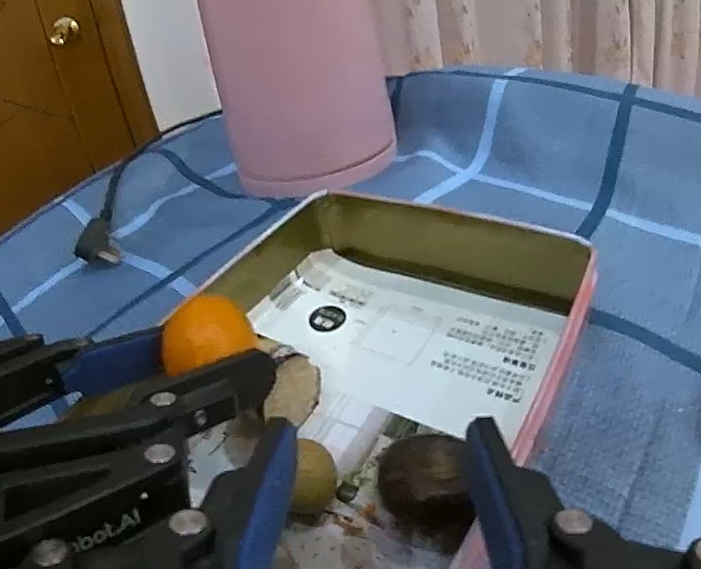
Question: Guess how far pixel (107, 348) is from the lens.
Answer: about 15.4 cm

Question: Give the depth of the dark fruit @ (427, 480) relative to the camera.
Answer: about 13.8 cm

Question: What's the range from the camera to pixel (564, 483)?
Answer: about 15.1 cm

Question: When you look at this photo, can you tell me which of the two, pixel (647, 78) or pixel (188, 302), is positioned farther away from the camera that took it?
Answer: pixel (647, 78)

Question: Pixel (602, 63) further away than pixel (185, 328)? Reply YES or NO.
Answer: YES

